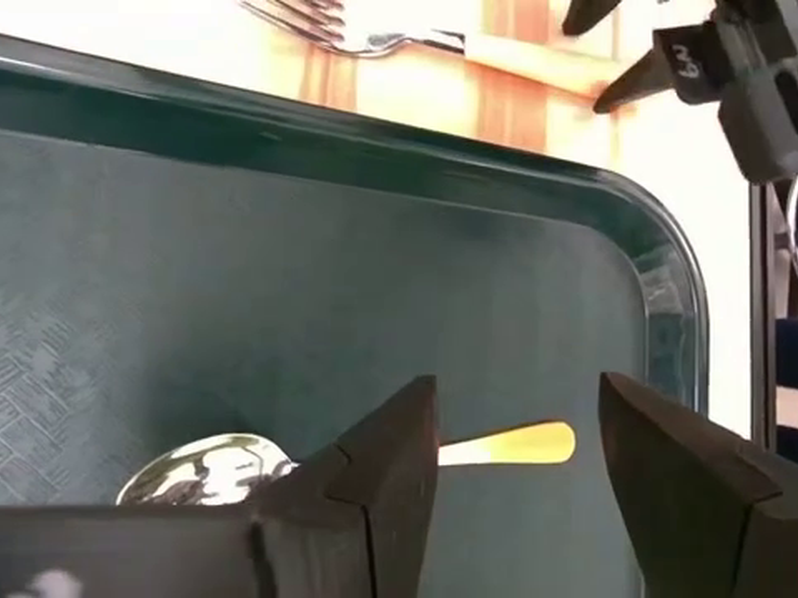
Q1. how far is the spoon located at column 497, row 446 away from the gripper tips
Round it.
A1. 5 inches.

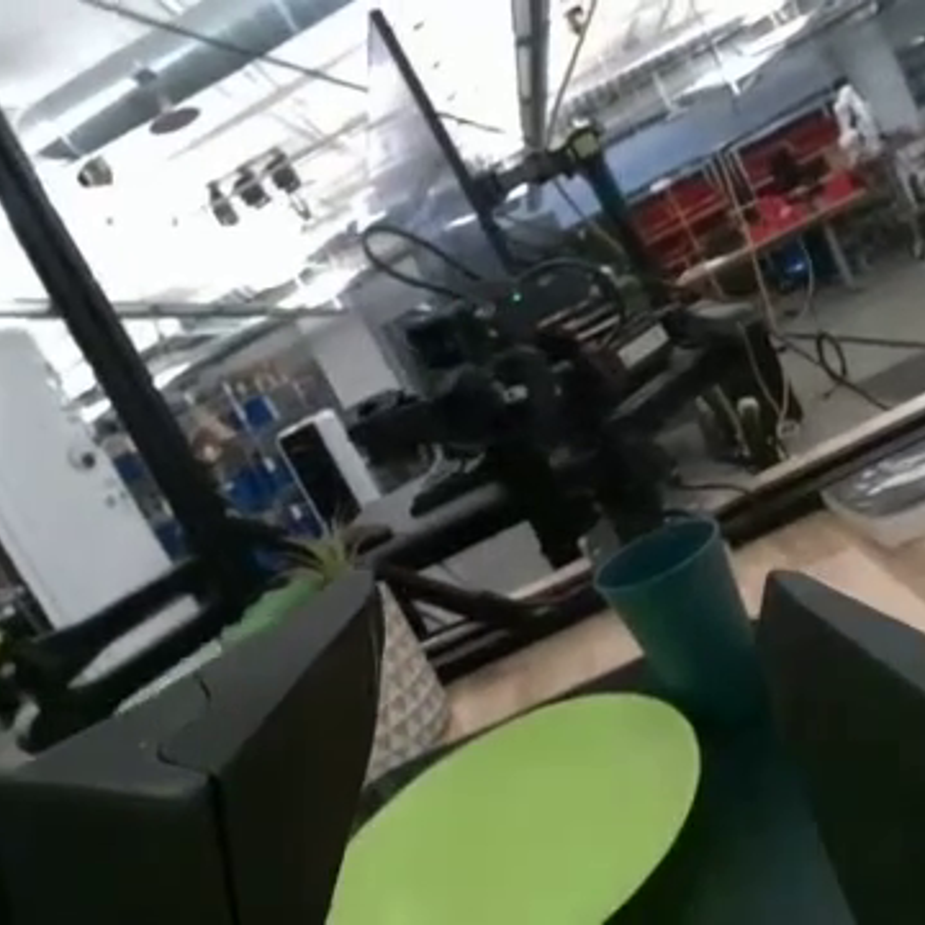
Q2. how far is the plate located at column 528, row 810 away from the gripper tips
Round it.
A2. 17 inches.

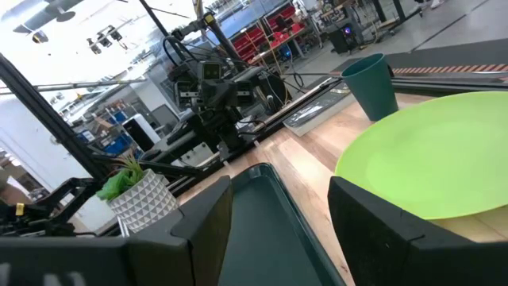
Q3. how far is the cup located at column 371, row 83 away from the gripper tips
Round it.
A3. 17 inches.

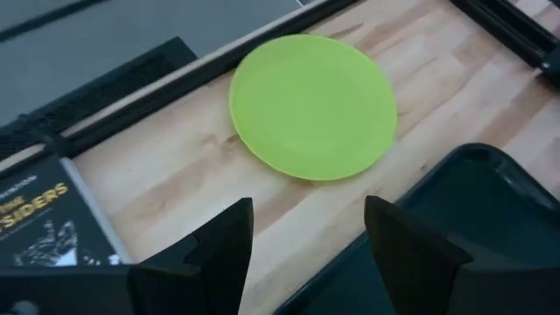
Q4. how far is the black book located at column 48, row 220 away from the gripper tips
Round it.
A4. 14 inches.

